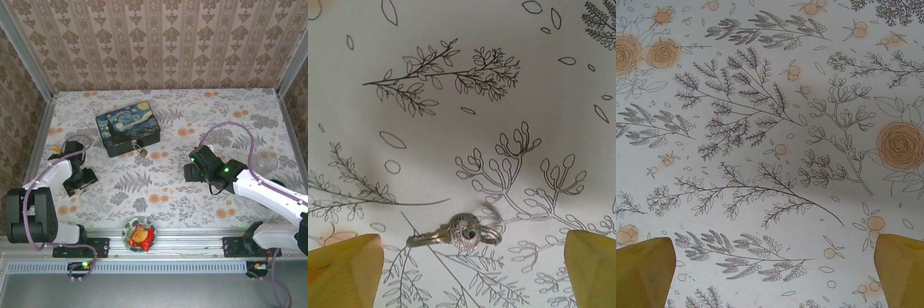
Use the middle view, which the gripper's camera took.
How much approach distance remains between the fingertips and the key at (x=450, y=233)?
0.6 inches along the approach axis.
